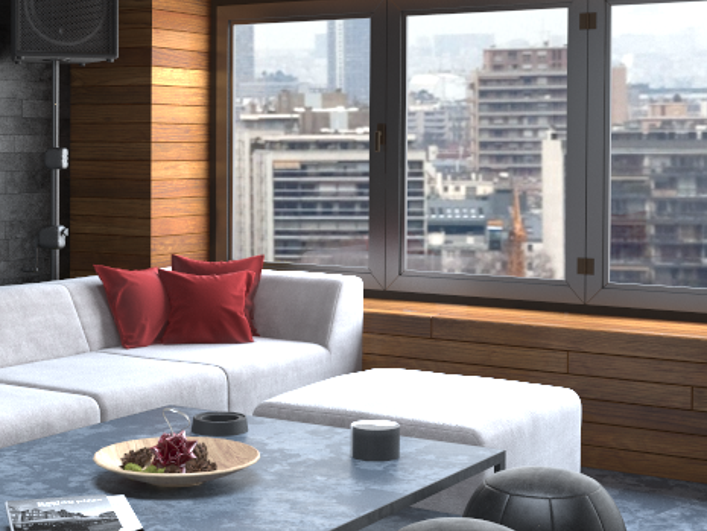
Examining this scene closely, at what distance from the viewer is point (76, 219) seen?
6511 millimetres

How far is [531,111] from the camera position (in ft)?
19.0

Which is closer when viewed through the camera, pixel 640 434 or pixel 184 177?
pixel 640 434

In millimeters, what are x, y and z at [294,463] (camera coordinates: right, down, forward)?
(-150, 495, 3436)

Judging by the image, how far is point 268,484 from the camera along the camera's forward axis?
3.22 m

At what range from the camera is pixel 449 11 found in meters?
5.94

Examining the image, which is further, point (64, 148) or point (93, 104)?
point (93, 104)

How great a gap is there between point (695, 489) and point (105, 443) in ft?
7.69

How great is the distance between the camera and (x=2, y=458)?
344cm

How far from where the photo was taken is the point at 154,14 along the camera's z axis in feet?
20.4

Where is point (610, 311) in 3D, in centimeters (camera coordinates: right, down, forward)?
(107, 19, 567)

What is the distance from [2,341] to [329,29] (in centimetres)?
229

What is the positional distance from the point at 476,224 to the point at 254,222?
3.89 feet

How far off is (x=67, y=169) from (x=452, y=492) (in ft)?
10.8

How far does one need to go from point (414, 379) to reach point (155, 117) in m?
2.35

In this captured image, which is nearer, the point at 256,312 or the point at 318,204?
the point at 256,312

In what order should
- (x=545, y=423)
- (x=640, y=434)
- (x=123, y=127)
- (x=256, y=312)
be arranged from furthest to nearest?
(x=123, y=127) → (x=256, y=312) → (x=640, y=434) → (x=545, y=423)

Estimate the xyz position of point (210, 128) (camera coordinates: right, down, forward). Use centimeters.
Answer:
(-71, -68, 663)

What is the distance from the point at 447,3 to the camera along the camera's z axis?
233 inches

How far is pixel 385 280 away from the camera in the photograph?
6201 millimetres

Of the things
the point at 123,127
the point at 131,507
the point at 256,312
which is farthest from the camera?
the point at 123,127

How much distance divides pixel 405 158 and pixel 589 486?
3.08 meters

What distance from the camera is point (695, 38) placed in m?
5.41
